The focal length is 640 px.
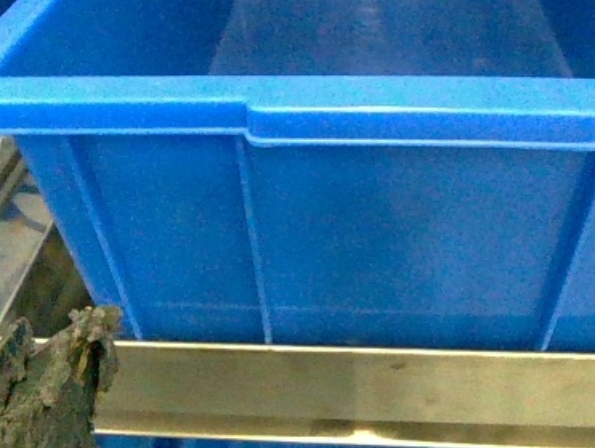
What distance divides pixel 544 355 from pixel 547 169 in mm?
89

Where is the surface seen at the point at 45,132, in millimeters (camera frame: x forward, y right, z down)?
(229, -89, -33)

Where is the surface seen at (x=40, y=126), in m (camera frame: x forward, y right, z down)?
(0.227, -0.090, -0.035)

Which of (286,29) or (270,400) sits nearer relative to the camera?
(270,400)

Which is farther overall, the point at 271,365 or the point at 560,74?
the point at 560,74

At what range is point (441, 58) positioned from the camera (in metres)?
0.563

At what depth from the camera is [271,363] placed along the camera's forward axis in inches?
11.75

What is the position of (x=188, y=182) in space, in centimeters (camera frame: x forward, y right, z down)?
(25.4, -4.3, -1.7)

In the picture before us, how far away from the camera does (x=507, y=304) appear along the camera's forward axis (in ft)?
0.959

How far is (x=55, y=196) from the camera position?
0.267 meters

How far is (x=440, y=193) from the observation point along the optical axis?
24.5cm

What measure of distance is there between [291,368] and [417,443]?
8.1cm

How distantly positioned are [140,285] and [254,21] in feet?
1.312

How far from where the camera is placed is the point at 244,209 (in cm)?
25.9

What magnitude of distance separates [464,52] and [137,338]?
39.4 cm

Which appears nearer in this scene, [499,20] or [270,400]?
[270,400]

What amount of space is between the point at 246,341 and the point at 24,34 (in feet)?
0.580

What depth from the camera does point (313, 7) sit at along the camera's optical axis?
65.1cm

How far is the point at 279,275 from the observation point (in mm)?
290

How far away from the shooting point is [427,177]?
23.9cm

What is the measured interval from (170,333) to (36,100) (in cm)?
13.1
